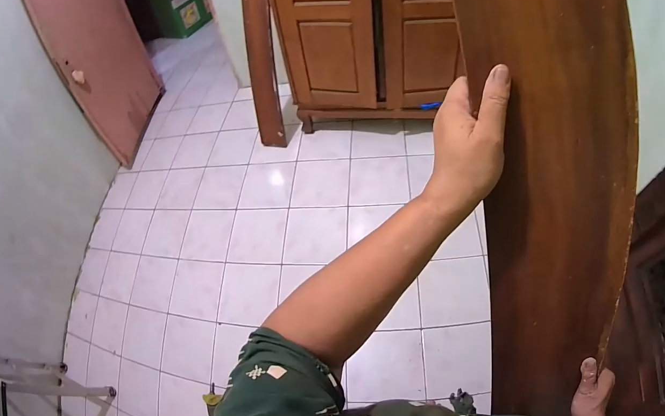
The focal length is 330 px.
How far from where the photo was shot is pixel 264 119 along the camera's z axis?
1.677 meters

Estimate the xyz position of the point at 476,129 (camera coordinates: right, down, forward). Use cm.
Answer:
(10.7, -5.8, 22.7)

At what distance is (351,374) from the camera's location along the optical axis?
115.3 cm

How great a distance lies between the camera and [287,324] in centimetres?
29.2

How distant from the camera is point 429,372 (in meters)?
1.096

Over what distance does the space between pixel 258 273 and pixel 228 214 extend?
34.6cm

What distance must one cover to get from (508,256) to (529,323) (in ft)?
0.321

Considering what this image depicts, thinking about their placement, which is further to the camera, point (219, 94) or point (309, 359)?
point (219, 94)

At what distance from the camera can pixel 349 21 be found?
46.10 inches

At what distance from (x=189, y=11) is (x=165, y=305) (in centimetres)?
278.0

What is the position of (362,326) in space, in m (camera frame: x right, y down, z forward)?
(0.023, 0.106, 0.283)

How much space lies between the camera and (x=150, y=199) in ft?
5.565

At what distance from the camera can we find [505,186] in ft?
0.847

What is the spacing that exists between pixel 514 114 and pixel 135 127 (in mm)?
2360

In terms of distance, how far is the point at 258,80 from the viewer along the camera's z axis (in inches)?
60.28

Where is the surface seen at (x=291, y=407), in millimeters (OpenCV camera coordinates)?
(-37, 148, 213)

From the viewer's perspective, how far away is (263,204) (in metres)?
1.615

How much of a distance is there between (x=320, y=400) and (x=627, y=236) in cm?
31.5

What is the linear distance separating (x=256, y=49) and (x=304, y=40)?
0.955 feet
